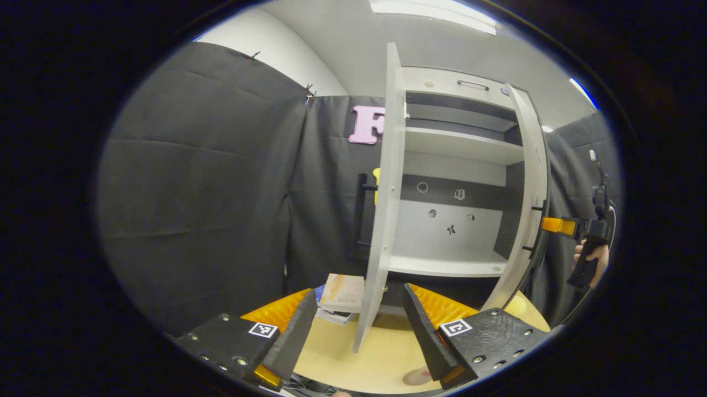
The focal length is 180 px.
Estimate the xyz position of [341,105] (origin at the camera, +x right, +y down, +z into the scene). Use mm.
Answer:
(-84, -751, 1033)

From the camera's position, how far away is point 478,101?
38.4 centimetres

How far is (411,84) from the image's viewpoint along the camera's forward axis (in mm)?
434

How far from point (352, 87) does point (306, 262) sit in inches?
104.12

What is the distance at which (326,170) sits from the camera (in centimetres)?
105.4

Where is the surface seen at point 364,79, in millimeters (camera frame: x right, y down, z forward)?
(157, -1922, 1866)

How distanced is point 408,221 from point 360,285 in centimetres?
40.2

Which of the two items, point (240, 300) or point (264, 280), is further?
point (264, 280)

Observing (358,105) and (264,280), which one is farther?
(358,105)

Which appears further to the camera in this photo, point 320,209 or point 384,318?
point 320,209

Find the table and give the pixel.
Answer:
(375, 358)

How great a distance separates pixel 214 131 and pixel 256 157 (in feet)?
0.974

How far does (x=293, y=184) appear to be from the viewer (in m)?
1.069

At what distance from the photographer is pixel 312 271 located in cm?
108.0

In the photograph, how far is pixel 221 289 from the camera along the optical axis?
59.2 centimetres

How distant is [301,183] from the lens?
106.1 cm

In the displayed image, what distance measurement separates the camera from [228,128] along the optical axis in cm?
61.8

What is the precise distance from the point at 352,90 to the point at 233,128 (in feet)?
7.429
